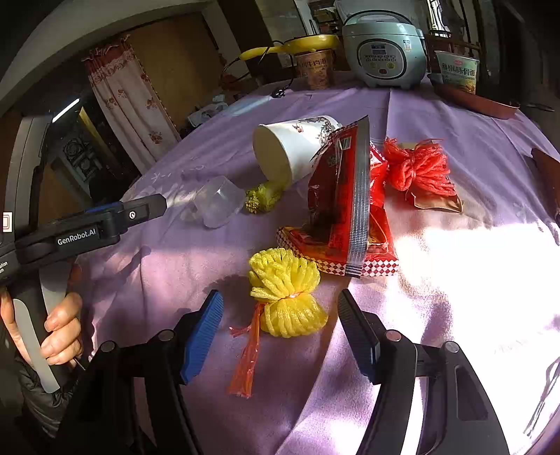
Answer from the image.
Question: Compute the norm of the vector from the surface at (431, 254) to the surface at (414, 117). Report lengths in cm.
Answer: Around 26.6 cm.

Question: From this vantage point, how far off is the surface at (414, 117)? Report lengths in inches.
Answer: Around 10.1 in.

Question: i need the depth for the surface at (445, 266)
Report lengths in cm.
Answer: Around 11.7 cm.

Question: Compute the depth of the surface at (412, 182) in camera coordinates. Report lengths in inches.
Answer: Around 6.0 in.

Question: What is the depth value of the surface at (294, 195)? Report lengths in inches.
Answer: Around 8.4 in.

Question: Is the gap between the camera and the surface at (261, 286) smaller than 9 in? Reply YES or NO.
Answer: YES.

